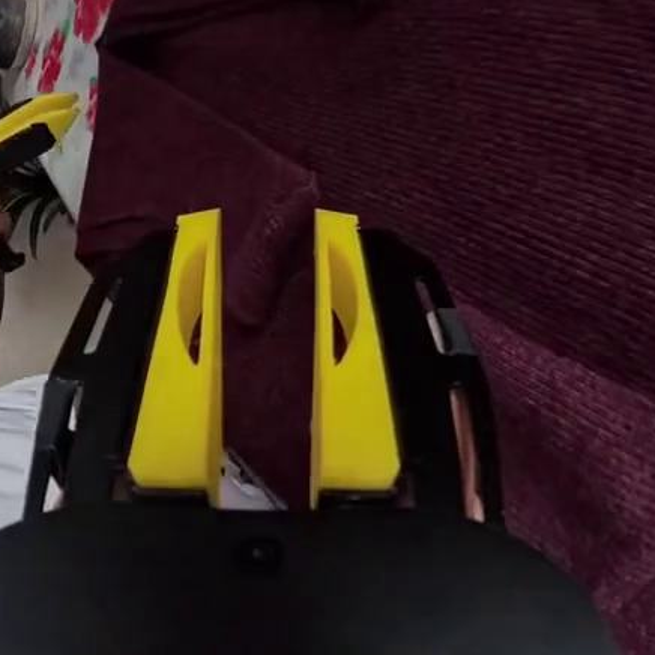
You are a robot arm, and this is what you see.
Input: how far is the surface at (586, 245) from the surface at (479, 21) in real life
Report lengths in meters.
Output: Estimated: 0.097 meters.
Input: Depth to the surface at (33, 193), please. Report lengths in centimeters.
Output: 101.4 centimeters, roughly.
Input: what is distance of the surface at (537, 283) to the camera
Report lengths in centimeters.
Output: Maybe 15.3 centimeters.
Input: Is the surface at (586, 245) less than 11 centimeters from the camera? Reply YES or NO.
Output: NO
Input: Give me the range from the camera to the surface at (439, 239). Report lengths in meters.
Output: That's 0.173 meters.
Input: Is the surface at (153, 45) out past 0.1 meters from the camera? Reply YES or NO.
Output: YES
